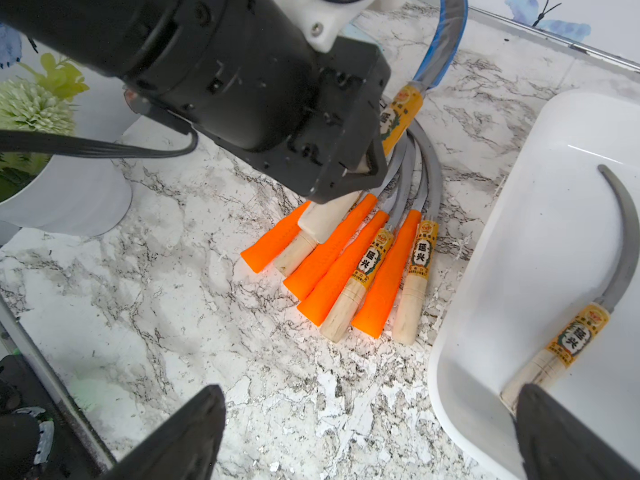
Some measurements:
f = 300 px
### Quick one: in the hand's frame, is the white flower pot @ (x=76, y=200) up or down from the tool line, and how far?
37 mm down.

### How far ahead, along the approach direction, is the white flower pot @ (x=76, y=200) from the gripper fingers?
257 mm.

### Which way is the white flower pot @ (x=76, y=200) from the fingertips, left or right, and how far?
327 mm left.

